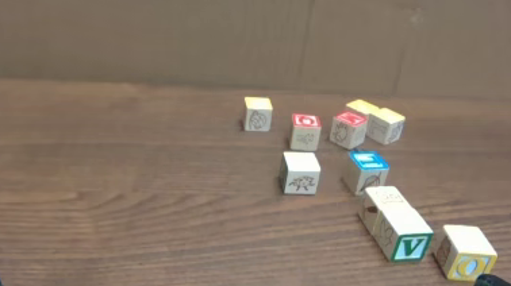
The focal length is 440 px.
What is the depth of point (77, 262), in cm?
31.7
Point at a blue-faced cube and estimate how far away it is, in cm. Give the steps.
Pixel: (365, 172)
Edges: (344, 166), (386, 179)
Apparent size = sqrt((386 - 344)^2 + (179 - 166)^2) = 44 px
Physical size ≈ 4.0 cm
Distance = focal length * physical size / apparent size = 440 * 4.0 / 44 = 40.0 cm
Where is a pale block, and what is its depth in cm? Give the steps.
Pixel: (464, 252)
Edges: (465, 225), (465, 279)
Apparent size = 279 - 225 = 54 px
Physical size ≈ 4.0 cm
Distance = focal length * physical size / apparent size = 440 * 4.0 / 54 = 32.6 cm
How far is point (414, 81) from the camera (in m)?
0.64
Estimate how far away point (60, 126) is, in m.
0.49
